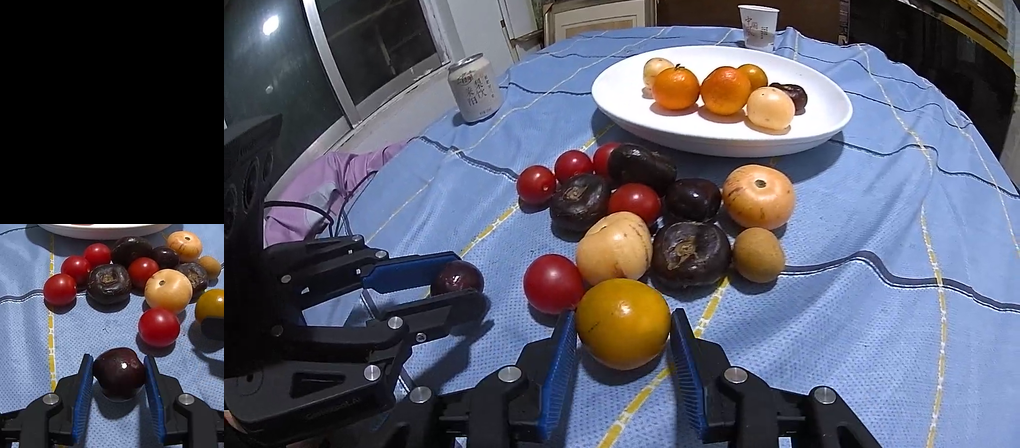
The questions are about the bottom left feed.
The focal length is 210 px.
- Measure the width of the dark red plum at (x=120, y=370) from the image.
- about 2.6 cm
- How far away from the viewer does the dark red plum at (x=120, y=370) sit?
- about 10.7 cm
